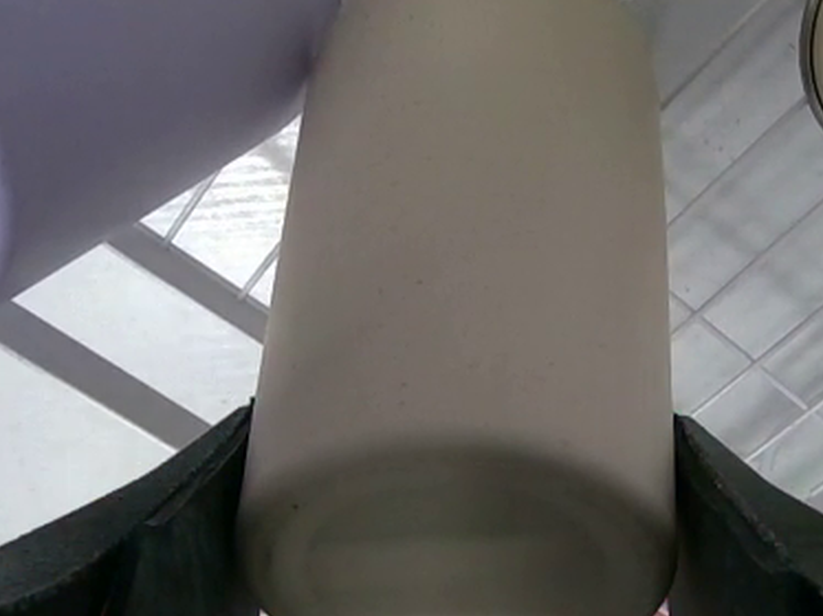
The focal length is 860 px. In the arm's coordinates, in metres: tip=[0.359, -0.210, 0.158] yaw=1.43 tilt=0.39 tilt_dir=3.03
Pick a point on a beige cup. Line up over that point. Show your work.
Beige cup: pixel (458, 491)
Where the gripper would land: (473, 429)
Offset right in the picture ≈ 0.000 m
Offset up in the picture ≈ 0.018 m, after correcting for the viewing angle (in raw pixels, the point is below the landing spot)
Picture right, in the arm's axes = (cos(yaw), sin(yaw)) = (cos(1.43), sin(1.43)) = (0.140, 0.990)
Picture up, in the arm's axes = (-sin(yaw), cos(yaw)) = (-0.990, 0.140)
Move = offset right · picture right + offset up · picture up = 0.000 · (0.140, 0.990) + 0.018 · (-0.990, 0.140) = (-0.018, 0.003) m
New position = tip + move = (0.359, -0.210) + (-0.018, 0.003) = (0.341, -0.207) m
Distance to move = √((-0.018)² + 0.003²) = 0.018 m
Lined up before moving (within 0.02 m)? 0.018 < 0.02, so yes
